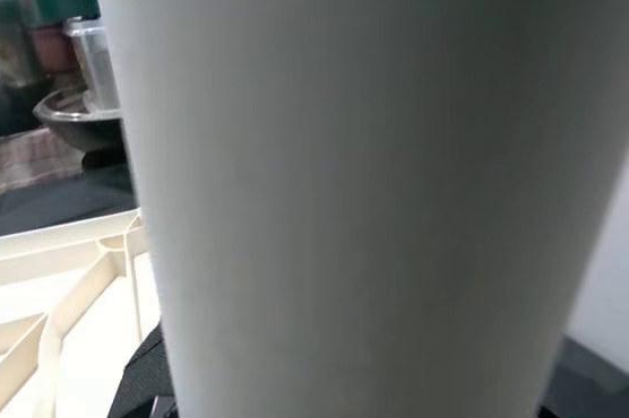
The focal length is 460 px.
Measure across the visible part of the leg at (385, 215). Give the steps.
Real size: about 5.0 cm
Edges: (143, 215), (605, 215)
Size in the image = 605 - 143 = 462 px
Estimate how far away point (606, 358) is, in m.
0.343
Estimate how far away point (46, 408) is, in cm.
32.1
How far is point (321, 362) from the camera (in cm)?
5.1
